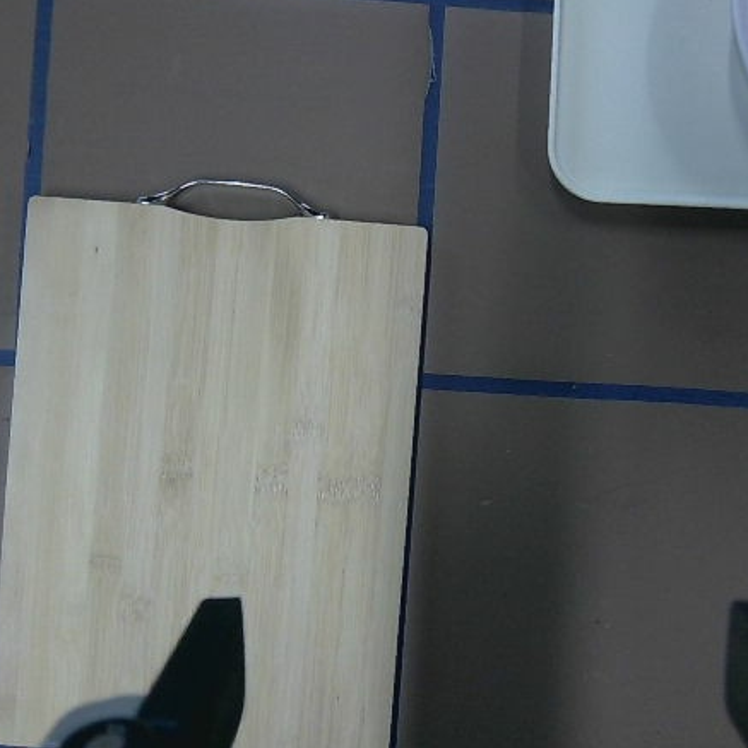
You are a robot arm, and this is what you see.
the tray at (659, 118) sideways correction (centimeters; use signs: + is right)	14.1
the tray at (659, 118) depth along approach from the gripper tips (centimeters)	35.6
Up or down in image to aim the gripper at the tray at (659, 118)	up
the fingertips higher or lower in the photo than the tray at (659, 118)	lower
